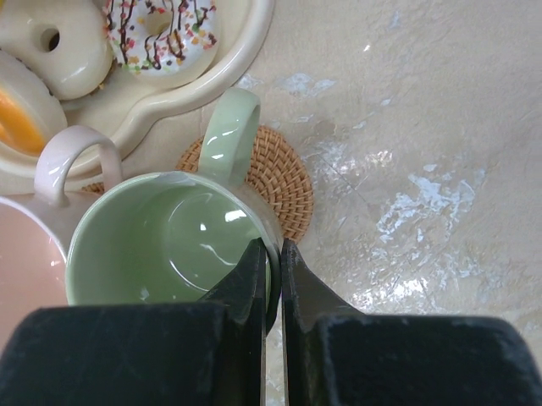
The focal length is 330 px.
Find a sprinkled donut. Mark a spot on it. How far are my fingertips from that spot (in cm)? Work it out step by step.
Where the fingertips would meet: at (274, 248), depth ~ 14.9 cm
Sprinkled donut: at (163, 40), depth ~ 18.9 cm
Forward = object depth - fingertip depth = 18.9 - 14.9 = 4.0 cm
Right of the fingertips ~ -6.4 cm
Down from the fingertips ~ -11.4 cm
Total distance = sqrt(forward**2 + right**2 + down**2) = sqrt(4.0**2 + (-6.4)**2 + (-11.4)**2) = 13.7 cm
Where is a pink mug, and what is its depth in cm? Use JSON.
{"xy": [38, 220], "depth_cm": 14.2}
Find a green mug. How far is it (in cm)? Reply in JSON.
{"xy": [161, 238], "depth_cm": 16.6}
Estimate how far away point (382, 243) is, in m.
0.23
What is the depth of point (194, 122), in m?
0.23
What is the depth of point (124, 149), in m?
0.22
